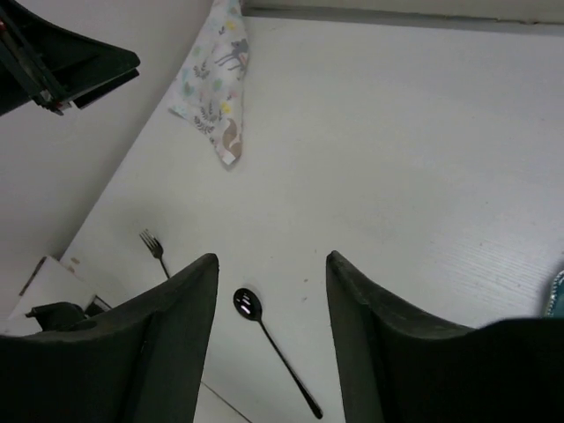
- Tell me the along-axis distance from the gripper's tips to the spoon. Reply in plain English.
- Approximately 151 mm.
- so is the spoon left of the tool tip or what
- yes
